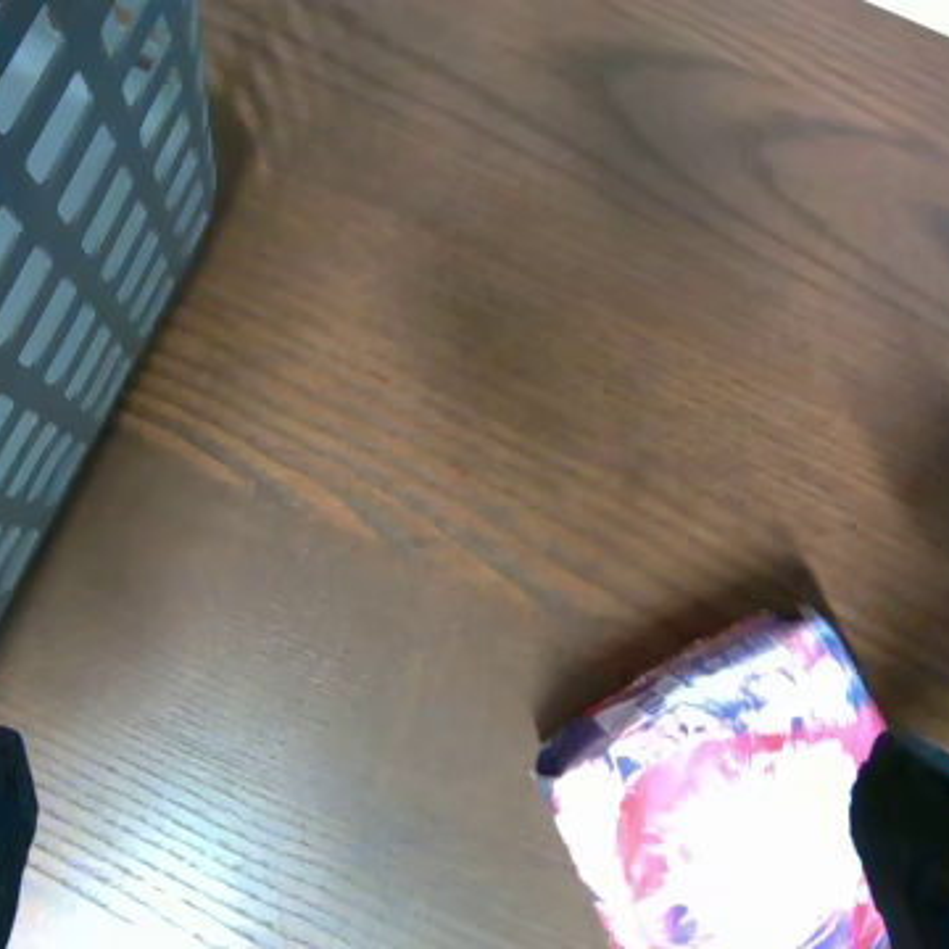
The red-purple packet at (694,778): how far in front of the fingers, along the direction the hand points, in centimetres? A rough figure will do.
16 centimetres
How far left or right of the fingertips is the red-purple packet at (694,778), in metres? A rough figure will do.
right by 0.09 metres
